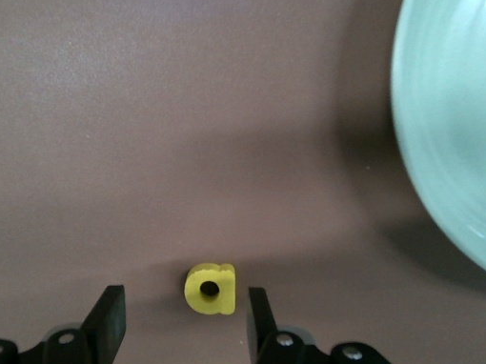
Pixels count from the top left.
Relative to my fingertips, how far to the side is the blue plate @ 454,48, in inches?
right 4.4
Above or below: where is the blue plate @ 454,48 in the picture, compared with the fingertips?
above
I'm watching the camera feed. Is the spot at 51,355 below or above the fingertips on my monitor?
below
